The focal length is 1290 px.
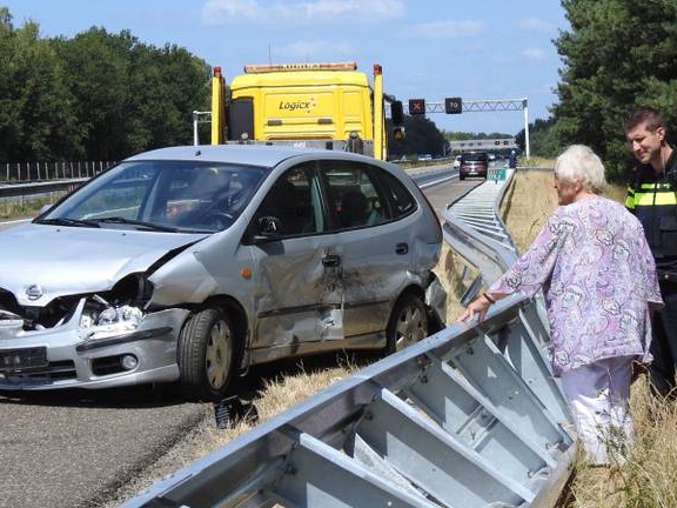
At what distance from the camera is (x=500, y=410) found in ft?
18.3

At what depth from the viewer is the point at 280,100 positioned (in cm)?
2050

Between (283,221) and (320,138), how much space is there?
39.2ft

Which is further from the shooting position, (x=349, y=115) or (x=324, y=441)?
(x=349, y=115)

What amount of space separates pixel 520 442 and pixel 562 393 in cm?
116

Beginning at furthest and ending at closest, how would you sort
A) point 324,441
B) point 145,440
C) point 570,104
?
point 570,104, point 145,440, point 324,441

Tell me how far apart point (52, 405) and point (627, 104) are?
34.1 metres

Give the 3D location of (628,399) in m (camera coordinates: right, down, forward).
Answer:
(1.20, 0.60, 5.39)

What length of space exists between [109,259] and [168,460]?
1.47 metres

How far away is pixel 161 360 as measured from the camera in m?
7.33

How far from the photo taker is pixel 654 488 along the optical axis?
4.67 meters

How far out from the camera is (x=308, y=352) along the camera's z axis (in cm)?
847

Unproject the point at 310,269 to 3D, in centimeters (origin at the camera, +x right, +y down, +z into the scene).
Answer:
(-18, 10, 845)

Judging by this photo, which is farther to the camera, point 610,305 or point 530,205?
point 530,205

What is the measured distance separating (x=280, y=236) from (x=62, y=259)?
4.80 ft

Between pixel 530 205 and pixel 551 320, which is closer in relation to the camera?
pixel 551 320

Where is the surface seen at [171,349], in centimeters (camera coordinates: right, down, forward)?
(-96, 55, 737)

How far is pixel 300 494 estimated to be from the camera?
140 inches

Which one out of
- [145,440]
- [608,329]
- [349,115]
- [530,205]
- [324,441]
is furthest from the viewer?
[530,205]

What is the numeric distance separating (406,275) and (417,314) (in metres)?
0.38

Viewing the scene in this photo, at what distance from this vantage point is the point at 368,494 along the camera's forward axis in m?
3.58

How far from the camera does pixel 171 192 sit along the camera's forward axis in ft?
28.0

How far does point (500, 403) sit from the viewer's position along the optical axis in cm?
561
